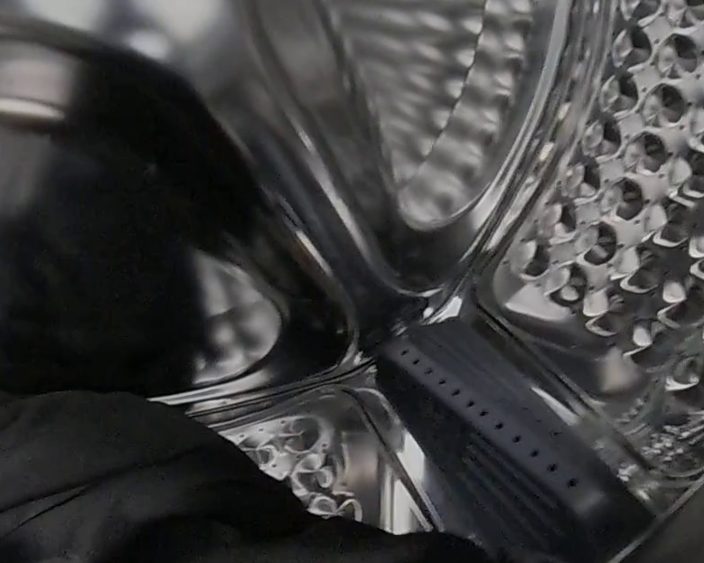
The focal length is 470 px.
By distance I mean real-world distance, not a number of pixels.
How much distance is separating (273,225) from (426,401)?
0.375 feet

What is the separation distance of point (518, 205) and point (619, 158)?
2.63 inches

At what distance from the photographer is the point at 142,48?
15.9 cm

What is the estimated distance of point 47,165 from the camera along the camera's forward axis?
16.9 centimetres

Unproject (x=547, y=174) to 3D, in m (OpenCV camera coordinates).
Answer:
(0.118, -0.065, 0.275)

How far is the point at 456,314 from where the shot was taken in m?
0.296

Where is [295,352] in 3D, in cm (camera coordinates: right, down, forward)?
(-3.4, 4.3, 27.9)

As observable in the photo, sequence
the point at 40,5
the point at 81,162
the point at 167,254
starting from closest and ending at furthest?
the point at 40,5 < the point at 81,162 < the point at 167,254

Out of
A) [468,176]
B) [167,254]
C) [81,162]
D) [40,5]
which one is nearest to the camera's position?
[40,5]

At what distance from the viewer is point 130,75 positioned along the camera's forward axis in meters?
0.163

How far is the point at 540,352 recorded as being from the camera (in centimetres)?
25.3

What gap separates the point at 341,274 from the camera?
0.259m

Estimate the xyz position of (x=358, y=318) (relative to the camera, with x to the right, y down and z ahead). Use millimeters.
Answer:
(4, 22, 277)

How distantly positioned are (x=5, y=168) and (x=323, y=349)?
196 millimetres

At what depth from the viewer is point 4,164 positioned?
0.160 meters

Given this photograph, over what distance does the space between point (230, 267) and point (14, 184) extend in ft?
0.362

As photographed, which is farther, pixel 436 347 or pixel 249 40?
pixel 436 347

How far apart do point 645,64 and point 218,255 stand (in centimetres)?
24.8

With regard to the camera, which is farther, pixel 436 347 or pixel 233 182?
pixel 436 347

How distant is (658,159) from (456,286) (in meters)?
0.137

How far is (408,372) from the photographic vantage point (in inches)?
9.55

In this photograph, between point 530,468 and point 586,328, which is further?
point 586,328

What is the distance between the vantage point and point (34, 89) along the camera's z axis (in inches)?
5.96
